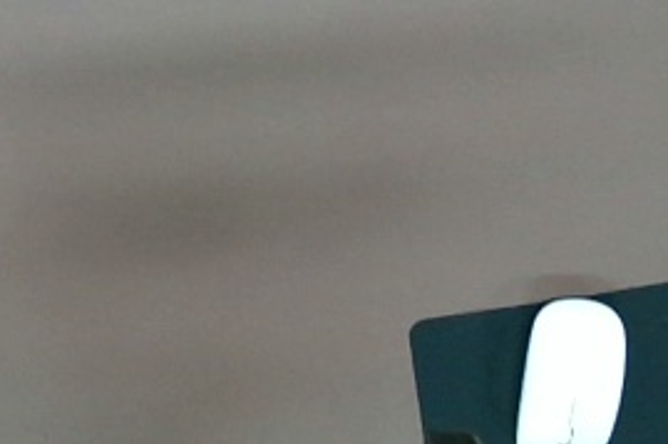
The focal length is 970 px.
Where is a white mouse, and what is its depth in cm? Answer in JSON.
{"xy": [572, 390], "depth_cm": 57.9}
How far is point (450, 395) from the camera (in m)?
0.60
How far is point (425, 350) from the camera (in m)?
0.60
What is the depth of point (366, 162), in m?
0.57
